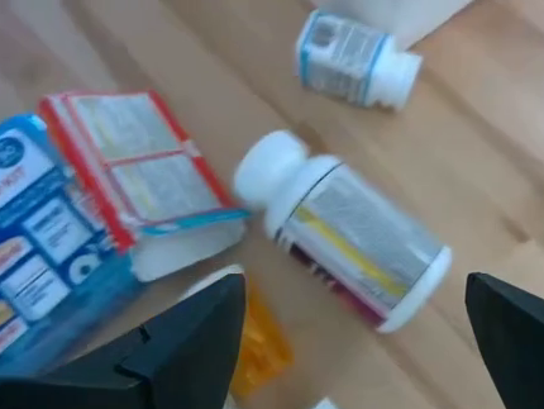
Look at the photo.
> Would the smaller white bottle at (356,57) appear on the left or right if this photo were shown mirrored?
Left.
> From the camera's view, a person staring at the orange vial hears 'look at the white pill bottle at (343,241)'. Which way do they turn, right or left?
Right.
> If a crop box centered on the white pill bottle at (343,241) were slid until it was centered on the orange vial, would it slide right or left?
Left.
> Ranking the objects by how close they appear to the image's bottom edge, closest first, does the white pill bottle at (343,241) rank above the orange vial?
No.
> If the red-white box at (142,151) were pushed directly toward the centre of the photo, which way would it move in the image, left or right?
Right.
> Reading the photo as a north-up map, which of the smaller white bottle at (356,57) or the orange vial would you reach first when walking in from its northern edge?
The smaller white bottle.
